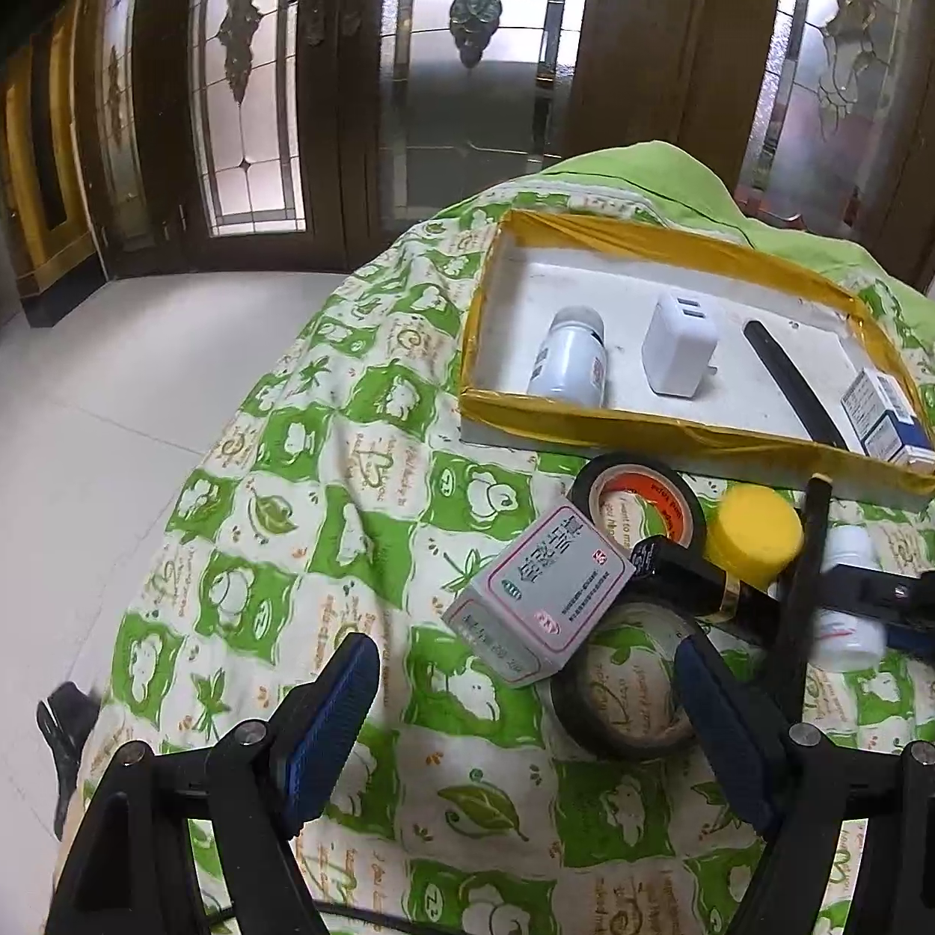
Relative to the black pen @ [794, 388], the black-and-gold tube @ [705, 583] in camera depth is closer.
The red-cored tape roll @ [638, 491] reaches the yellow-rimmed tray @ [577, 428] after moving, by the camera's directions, 1.1 inches left, 1.0 inches up and 0.5 inches back.
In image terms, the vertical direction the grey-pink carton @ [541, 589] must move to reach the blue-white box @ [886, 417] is up.
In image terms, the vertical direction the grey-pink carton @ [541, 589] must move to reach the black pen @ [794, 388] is up.
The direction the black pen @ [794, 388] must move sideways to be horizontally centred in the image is left.
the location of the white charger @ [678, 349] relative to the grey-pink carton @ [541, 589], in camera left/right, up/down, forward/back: 2.8 inches right, 4.0 inches up and 3.3 inches forward
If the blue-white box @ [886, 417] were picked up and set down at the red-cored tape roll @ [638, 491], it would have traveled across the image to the left.
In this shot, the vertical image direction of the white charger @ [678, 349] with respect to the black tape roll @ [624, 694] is up.
